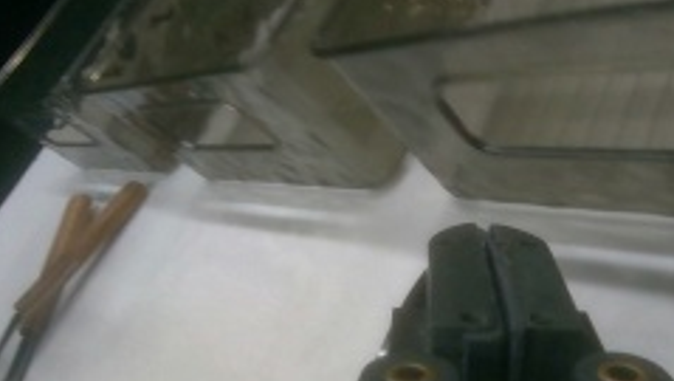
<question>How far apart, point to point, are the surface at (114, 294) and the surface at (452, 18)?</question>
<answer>24.0 cm</answer>
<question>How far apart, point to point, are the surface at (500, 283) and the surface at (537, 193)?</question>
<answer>10.8 cm</answer>
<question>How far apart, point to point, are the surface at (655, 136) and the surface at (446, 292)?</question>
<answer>12.8 cm</answer>
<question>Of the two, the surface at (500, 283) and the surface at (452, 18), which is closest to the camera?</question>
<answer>the surface at (500, 283)</answer>
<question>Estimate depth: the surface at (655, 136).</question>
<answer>17.7 cm</answer>
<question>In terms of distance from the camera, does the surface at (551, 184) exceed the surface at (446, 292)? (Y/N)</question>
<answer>Y</answer>
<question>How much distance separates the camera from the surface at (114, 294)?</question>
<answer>35.0 cm</answer>
